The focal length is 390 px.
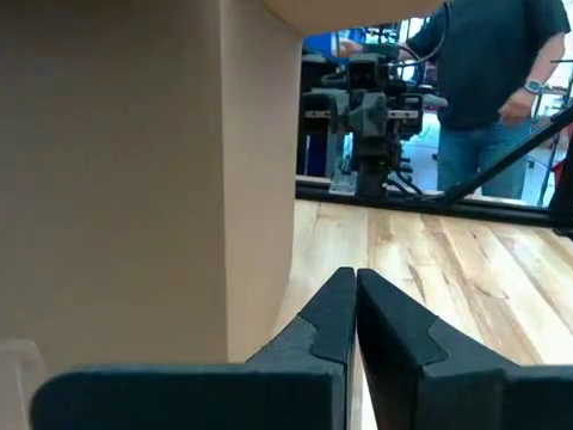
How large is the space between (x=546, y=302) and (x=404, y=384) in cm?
46.8

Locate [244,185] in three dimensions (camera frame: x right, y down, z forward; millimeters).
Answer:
(-22, -15, 209)

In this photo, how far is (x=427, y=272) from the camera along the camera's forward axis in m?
0.485

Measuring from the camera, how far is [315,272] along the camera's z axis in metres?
0.472

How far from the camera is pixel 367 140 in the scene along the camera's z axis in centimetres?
68.9

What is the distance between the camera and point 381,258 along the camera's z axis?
521 millimetres

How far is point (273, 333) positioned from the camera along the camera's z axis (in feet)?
1.171

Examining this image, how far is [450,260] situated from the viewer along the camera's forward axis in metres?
0.523

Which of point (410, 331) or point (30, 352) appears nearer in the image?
point (410, 331)

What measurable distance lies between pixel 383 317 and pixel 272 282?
260mm

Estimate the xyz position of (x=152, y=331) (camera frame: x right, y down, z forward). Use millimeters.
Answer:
(-67, 59, 200)

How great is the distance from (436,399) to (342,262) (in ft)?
1.503

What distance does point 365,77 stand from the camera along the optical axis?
56.6 centimetres

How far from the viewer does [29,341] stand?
208 millimetres

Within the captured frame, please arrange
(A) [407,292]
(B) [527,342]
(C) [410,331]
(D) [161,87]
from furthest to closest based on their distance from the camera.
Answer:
(A) [407,292], (B) [527,342], (D) [161,87], (C) [410,331]

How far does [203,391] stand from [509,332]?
42.2 centimetres

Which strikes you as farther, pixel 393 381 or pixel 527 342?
pixel 527 342
